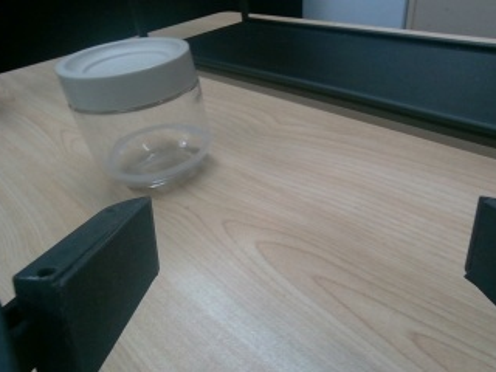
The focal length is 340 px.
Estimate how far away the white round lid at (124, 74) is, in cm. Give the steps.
Real span ≈ 7.2 cm
Edges: (65, 88), (192, 60)
Span in the image = √((192 - 65)² + (88 - 60)²) = 130 px
Depth = focal length · real span / span in the image = 340 · 7.2 / 130 = 18.8 cm
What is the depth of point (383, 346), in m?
0.138
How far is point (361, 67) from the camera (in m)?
0.361
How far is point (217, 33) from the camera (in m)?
0.529
